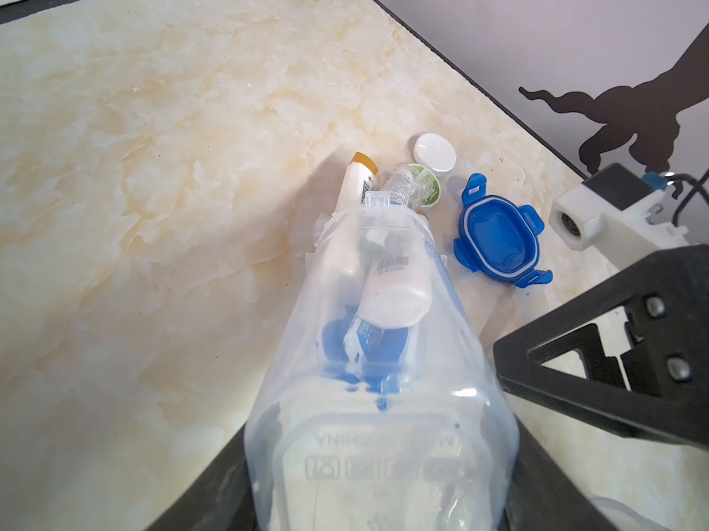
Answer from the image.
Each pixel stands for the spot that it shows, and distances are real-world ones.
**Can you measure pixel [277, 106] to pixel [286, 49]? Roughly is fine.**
Approximately 0.08 meters.

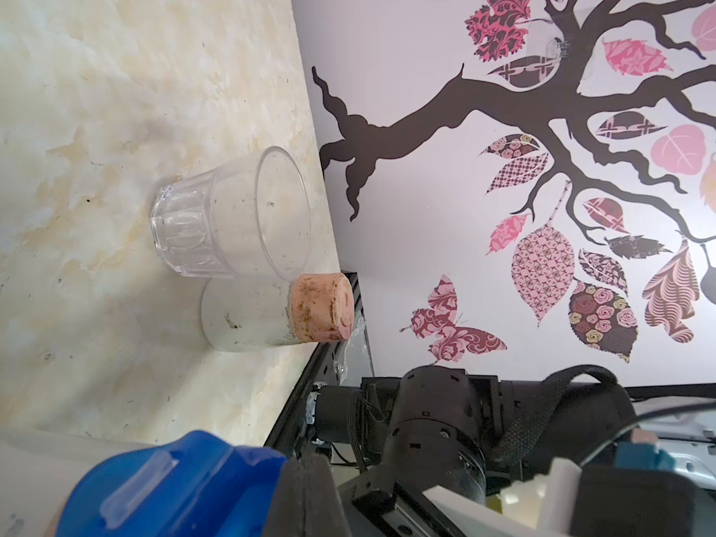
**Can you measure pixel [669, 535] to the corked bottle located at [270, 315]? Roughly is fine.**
Approximately 0.22 meters.

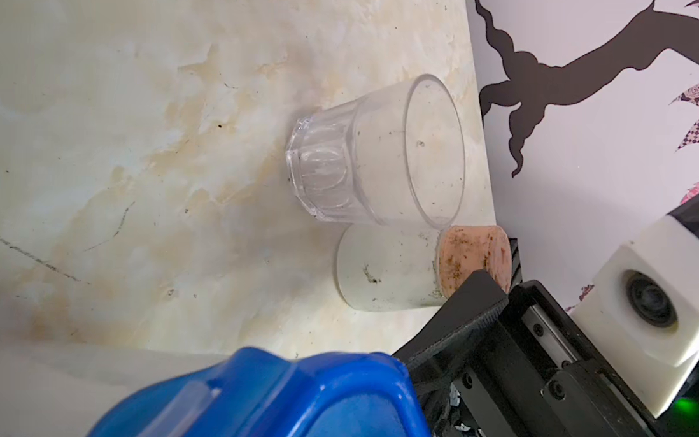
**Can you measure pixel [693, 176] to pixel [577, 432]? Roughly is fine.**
Approximately 0.55 meters.

